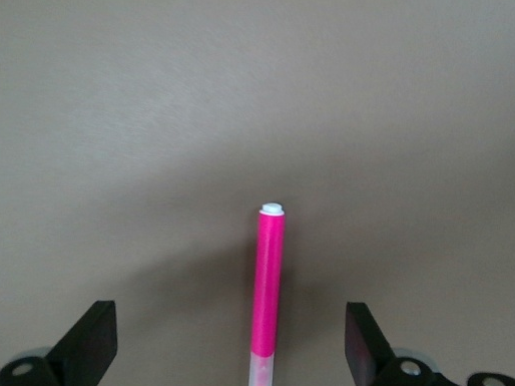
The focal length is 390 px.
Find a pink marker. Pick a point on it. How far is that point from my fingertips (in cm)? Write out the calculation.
Where the fingertips would meet: at (232, 310), depth ≈ 16.4 cm
Pink marker: at (272, 215), depth ≈ 22.9 cm
Ahead = object depth − fingertip depth = 22.9 − 16.4 = 6.5 cm
Right of the fingertips ≈ 1.9 cm
Down from the fingertips ≈ -3.2 cm
Straight-line distance = √(ahead² + right² + down²) = √(6.5² + 1.9² + (-3.2)²) = 7.5 cm
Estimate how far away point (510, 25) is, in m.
0.254
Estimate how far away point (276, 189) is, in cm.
24.5
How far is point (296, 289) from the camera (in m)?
0.252
